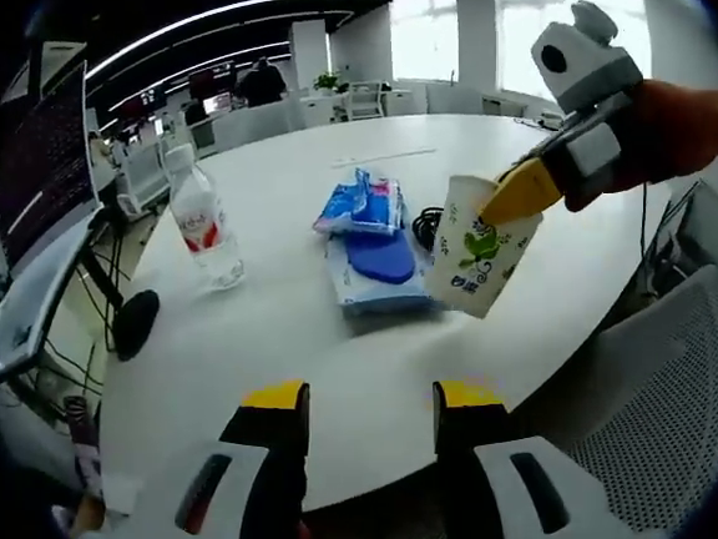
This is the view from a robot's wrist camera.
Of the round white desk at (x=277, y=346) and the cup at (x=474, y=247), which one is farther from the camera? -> the round white desk
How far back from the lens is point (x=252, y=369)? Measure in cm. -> 21.4 cm
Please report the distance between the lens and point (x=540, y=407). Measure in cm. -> 16.3 cm
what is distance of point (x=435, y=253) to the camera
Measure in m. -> 0.169 m
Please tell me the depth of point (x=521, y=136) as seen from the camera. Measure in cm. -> 84.4 cm
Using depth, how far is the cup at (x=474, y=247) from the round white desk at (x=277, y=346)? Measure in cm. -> 19.0 cm
